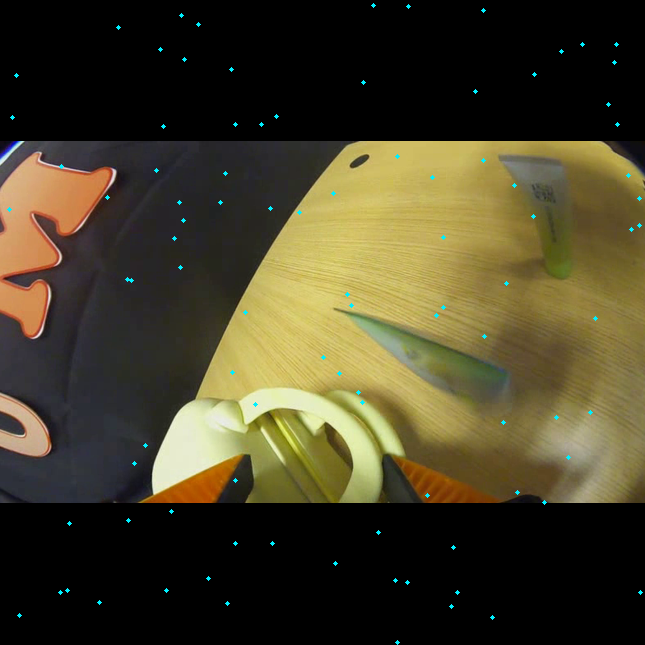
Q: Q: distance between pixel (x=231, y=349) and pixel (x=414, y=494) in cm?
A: I'd say 48.4 centimetres.
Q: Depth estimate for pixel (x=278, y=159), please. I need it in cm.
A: Roughly 47.2 centimetres from the viewpoint.
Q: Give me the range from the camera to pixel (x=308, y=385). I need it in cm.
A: 29.7 centimetres.
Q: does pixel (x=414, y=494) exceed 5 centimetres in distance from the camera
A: Yep.
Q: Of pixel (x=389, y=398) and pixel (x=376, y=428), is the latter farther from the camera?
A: Nope.
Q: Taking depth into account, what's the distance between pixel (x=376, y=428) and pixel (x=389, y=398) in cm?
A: About 7.2 centimetres, straight-line.
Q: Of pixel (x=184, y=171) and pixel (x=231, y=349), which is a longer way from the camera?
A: That's pixel (x=231, y=349).
